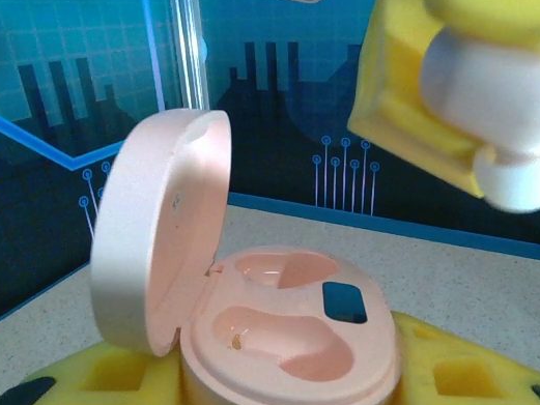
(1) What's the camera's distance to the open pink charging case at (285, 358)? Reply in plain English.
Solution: The z-distance from the camera to the open pink charging case at (285, 358) is 6.8 cm.
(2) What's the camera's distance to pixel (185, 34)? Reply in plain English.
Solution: The z-distance from the camera to pixel (185, 34) is 74.2 cm.
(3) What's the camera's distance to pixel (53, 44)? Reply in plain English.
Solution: The z-distance from the camera to pixel (53, 44) is 55.4 cm.
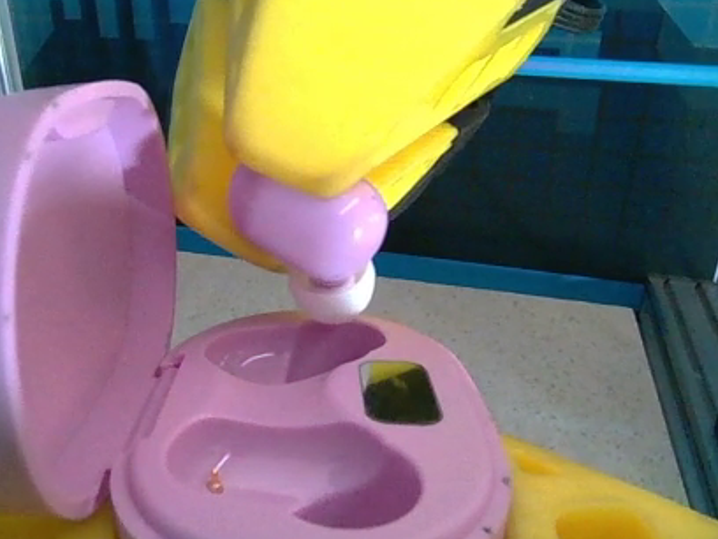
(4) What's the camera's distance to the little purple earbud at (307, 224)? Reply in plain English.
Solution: The z-distance from the camera to the little purple earbud at (307, 224) is 8.3 cm.
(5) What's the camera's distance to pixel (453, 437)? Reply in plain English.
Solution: The z-distance from the camera to pixel (453, 437) is 6.8 cm.
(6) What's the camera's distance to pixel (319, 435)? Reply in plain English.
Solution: The z-distance from the camera to pixel (319, 435) is 6.9 cm.
